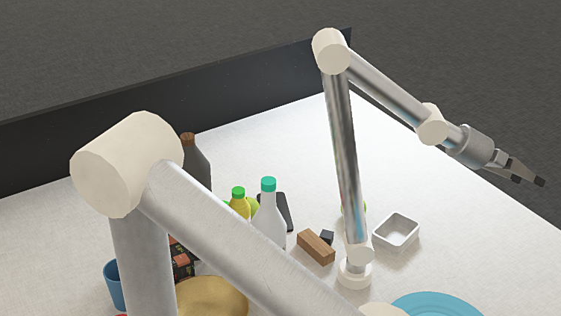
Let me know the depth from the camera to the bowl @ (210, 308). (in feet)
approximately 4.4 ft
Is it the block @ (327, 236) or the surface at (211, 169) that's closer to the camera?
the block @ (327, 236)
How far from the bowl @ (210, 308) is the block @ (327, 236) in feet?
approximately 1.1 ft
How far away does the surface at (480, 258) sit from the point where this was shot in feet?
approximately 4.9 ft
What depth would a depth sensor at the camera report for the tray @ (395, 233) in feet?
approximately 5.1 ft
